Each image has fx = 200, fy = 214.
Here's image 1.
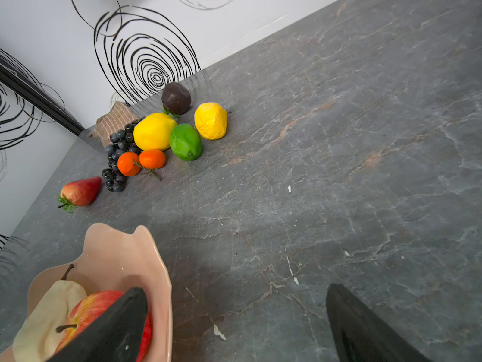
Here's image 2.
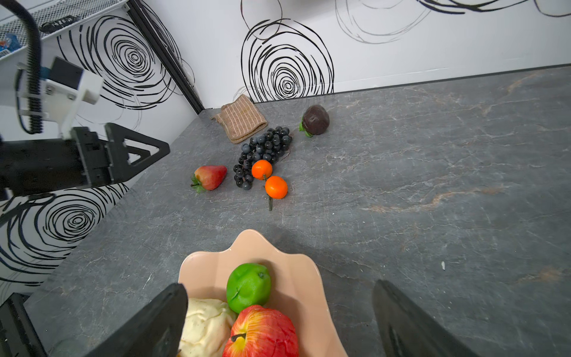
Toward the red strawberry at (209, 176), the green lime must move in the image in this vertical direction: up.
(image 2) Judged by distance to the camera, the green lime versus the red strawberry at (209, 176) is closer.
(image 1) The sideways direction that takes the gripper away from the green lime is right.
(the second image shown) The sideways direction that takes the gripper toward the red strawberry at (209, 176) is left.
